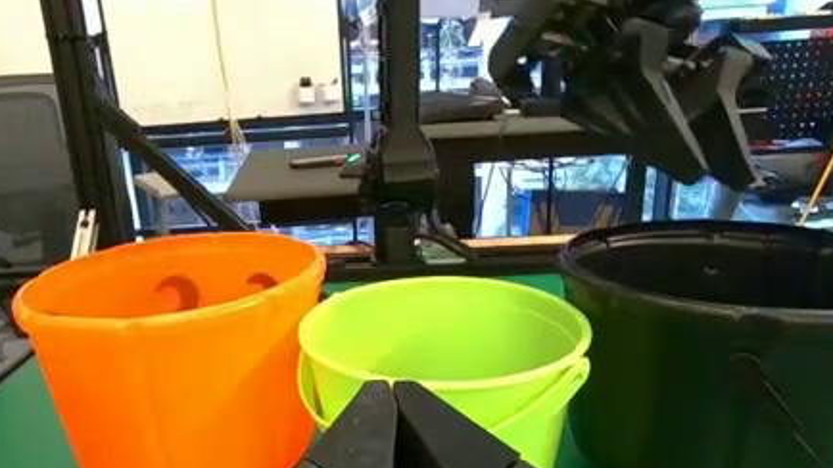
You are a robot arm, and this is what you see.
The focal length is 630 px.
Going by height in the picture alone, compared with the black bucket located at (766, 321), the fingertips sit lower.
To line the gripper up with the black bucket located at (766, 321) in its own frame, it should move 16 centimetres right and 4 centimetres down.
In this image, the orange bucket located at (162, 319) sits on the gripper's left.
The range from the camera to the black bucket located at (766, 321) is 25 centimetres.
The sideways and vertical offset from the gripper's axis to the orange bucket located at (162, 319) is 9 centimetres left and 6 centimetres down.
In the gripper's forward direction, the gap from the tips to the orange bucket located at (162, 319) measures 17 centimetres.
